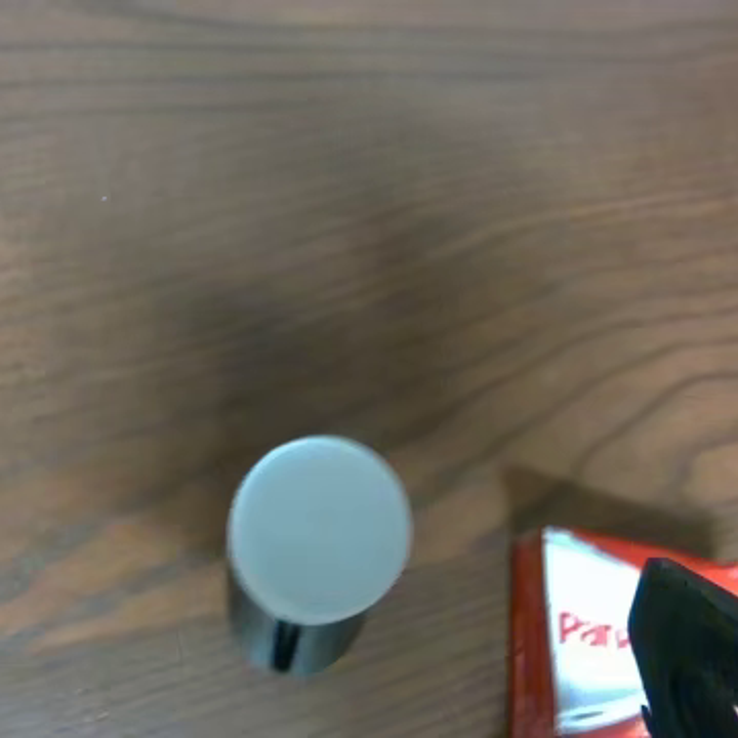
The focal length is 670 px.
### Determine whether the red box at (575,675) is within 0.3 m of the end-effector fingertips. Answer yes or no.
yes

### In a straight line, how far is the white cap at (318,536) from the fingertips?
My estimate: 0.6 in.

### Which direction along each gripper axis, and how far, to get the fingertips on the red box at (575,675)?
The gripper should go 2.9 in right, 3.0 in down and 2.1 in forward.

